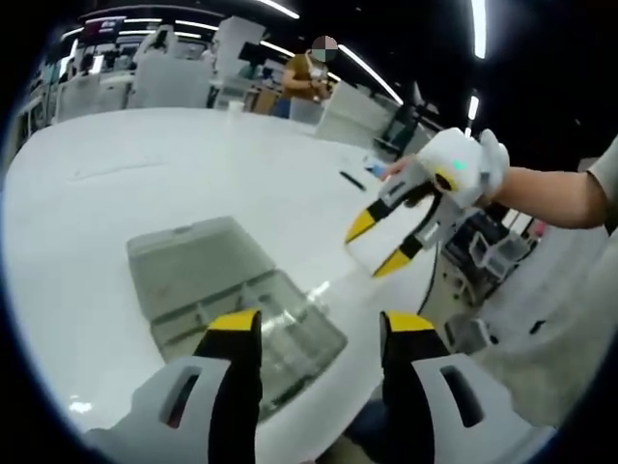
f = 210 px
Work out how much farther pixel column 274, row 165 lies from the camera than pixel column 205, row 289 does.
(A) 58.0 centimeters
(B) 36.8 centimeters
(C) 23.4 centimeters
(D) 91.4 centimeters
(B)
Pixel column 216, row 260 or pixel column 362, row 152: which one is nearer the camera?
(A) pixel column 362, row 152
(B) pixel column 216, row 260
(B)
Estimate the depth separation of pixel column 163, row 104 relative to pixel column 425, row 171.
(A) 36.6 centimeters
(B) 55.9 centimeters
(B)
Pixel column 308, row 107 is how far from the camera?
(A) 416.6 centimeters
(B) 239.9 centimeters
(C) 138.2 centimeters
(C)
Estimate, in the real 3D scene, the distance from pixel column 205, row 289 to pixel column 308, row 107.
(A) 1266.2 centimeters
(B) 308.7 centimeters
(C) 152.4 centimeters
(D) 625.2 centimeters
(C)
How distant is pixel column 425, row 171 from pixel column 163, row 104?
(A) 64.9 centimeters
(B) 257.7 centimeters
(C) 129.3 centimeters
(C)
